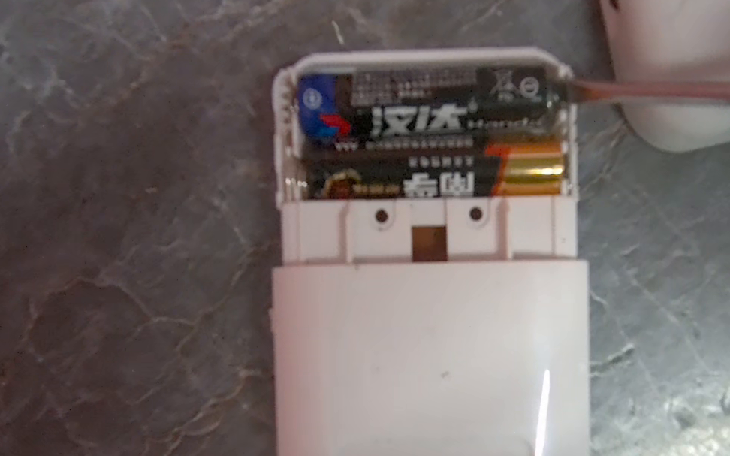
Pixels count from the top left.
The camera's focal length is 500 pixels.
Quick one: the spot at (202, 273) or the spot at (544, 198), which is farther out from the camera? Reply in plain English. -> The spot at (202, 273) is more distant.
closest to cam between the spot at (333, 223) and the spot at (214, 74)? Reply in plain English. -> It's the spot at (333, 223).
Give the depth of the spot at (210, 361) relative to the camera. (in millimetres) No need to be exact. Reply in plain English. -> I'd estimate 103 millimetres.
Please report the distance between the lens and the spot at (342, 101). (in millimetres) No need to be exact. Reply in plain English. -> The camera is 89 millimetres from the spot at (342, 101).
